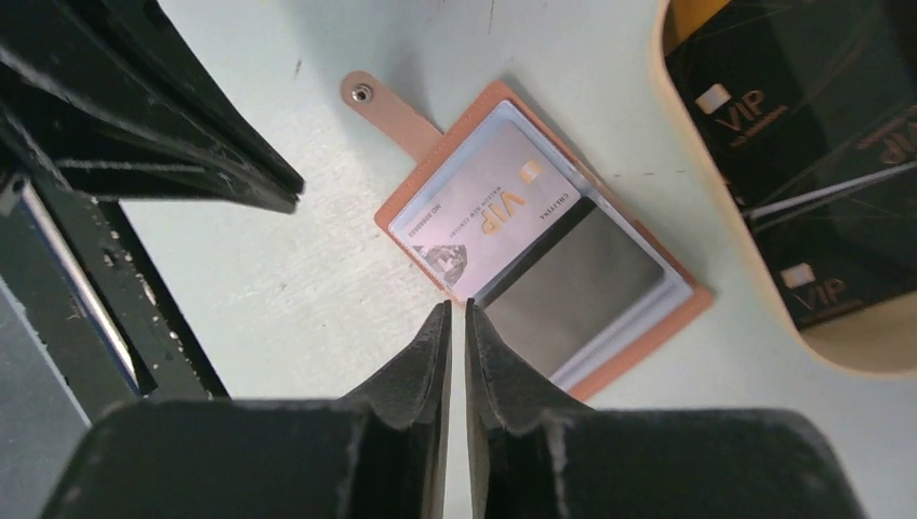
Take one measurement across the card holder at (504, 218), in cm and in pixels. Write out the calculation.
Real size ~ 20.9 cm
Opposite edges: (362, 72), (641, 359)
Size in pixels = sqrt((641 - 362)**2 + (359 - 72)**2) = 400 px
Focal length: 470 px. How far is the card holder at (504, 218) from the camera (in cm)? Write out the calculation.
Distance = focal length * real size / size in pixels = 470 * 20.9 / 400 = 24.6 cm
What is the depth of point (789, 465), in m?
0.03
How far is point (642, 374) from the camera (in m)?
0.26
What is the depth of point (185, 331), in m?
0.33
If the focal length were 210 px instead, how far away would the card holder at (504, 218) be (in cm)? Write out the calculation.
Distance = focal length * real size / size in pixels = 210 * 20.9 / 400 = 11.0 cm
